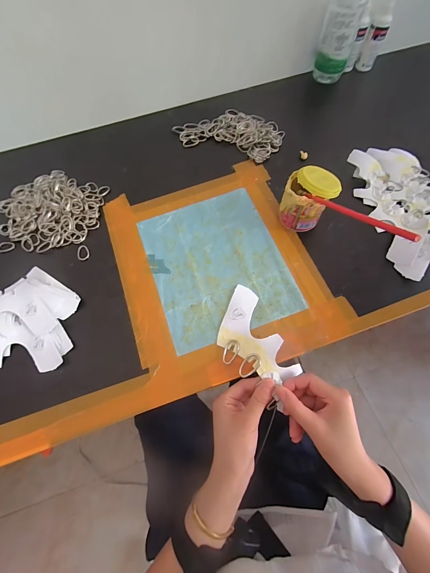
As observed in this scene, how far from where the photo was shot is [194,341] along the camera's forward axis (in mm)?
355

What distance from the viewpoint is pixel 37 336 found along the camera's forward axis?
0.359 m

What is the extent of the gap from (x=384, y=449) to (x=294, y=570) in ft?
2.723

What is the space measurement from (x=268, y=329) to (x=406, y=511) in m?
0.231

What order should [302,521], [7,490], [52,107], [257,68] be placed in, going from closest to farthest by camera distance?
[302,521], [257,68], [52,107], [7,490]

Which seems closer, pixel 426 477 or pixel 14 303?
pixel 14 303

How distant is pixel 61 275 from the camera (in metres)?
0.407

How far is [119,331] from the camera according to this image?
0.367 meters

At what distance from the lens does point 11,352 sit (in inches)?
14.21

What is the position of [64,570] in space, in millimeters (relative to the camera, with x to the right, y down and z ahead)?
(-474, 896, 789)

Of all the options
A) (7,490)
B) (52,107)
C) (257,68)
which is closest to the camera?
(257,68)

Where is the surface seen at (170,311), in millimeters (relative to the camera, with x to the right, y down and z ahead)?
(-67, 38, 376)

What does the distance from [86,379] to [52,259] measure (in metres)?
0.214

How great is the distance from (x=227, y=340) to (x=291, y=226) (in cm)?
21.6

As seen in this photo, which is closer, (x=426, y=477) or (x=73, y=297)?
(x=73, y=297)

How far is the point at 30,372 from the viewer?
0.348 m

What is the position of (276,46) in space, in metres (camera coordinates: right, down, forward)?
(0.136, -0.527, 0.549)

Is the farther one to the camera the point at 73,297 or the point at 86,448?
the point at 86,448

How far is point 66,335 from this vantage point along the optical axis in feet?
1.198

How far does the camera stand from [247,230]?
42.4 centimetres

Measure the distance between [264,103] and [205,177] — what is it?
0.287 meters

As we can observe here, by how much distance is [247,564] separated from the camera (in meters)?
0.282

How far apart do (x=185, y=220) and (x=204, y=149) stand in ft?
0.593
